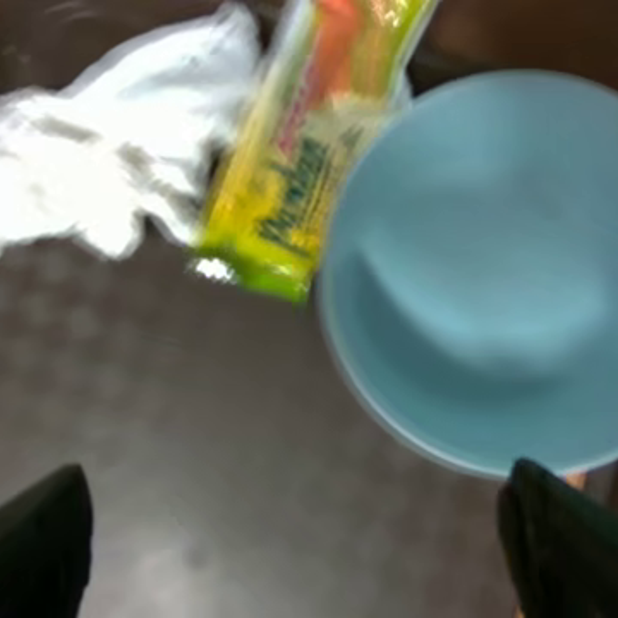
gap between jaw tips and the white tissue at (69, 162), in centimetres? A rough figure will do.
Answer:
15
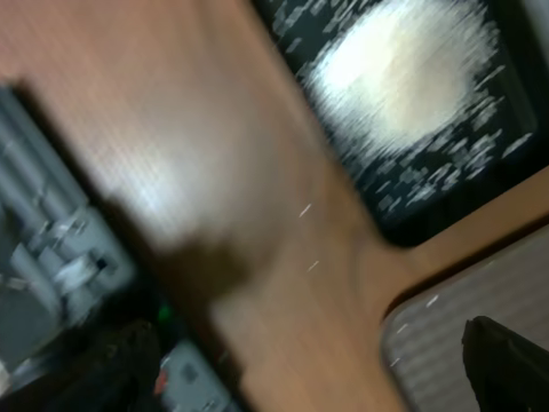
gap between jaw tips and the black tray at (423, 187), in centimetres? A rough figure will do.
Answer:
26
